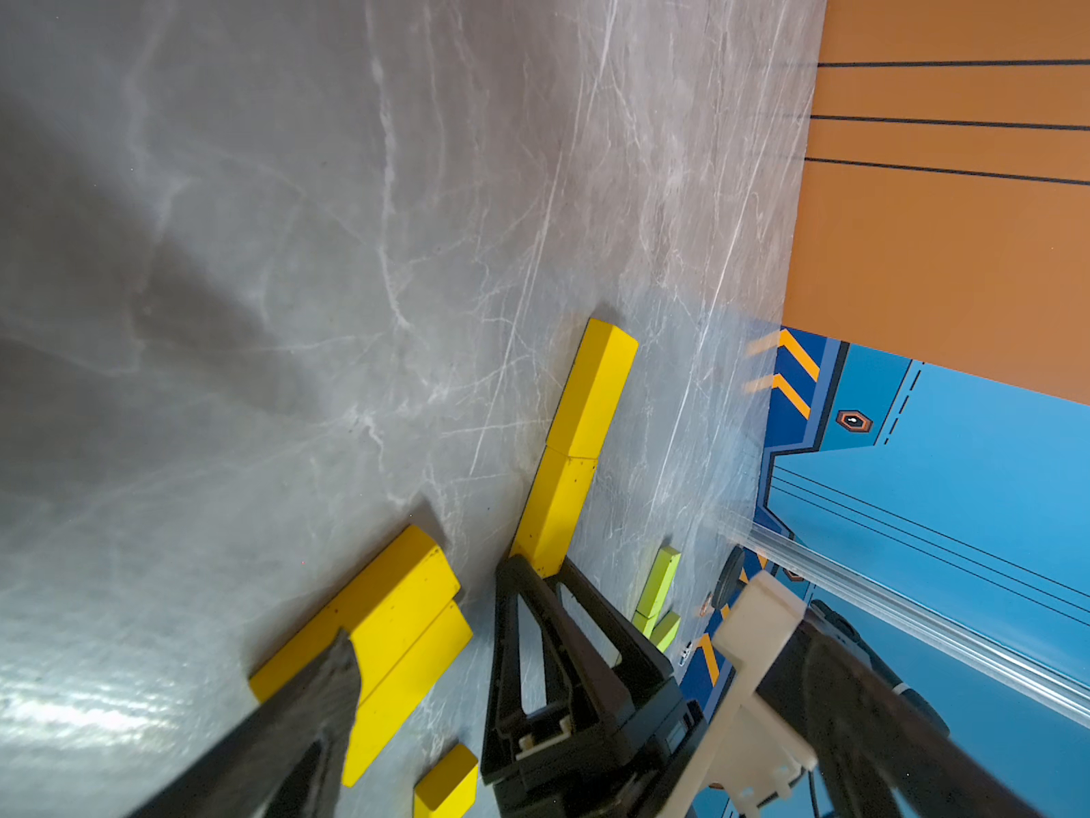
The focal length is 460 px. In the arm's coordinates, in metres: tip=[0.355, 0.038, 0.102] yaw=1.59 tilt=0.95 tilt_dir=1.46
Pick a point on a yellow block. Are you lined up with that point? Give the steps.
Yellow block: pixel (448, 787)
Where the gripper would land if it went straight down: (352, 485)
Offset right in the image ≈ -0.007 m, after correcting for the viewing angle (in raw pixels, the point is right of the landing spot)
Offset up in the image ≈ -0.173 m
Image right, in the arm's axes = (cos(yaw), sin(yaw)) = (cos(1.59), sin(1.59)) = (-0.019, 1.000)
Image up, in the arm's axes = (-sin(yaw), cos(yaw)) = (-1.000, -0.019)
Move = offset right · image right + offset up · image up = -0.007 · (-0.019, 1.000) + (-0.173) · (-1.000, -0.019) = (0.173, -0.004) m
Goal = tip + move = (0.355, 0.038) + (0.173, -0.004) = (0.528, 0.034) m
Length of the move = √(0.173² + (-0.004)²) = 0.173 m
Lined up (within 0.02 m)? 0.173 ≥ 0.02, so no
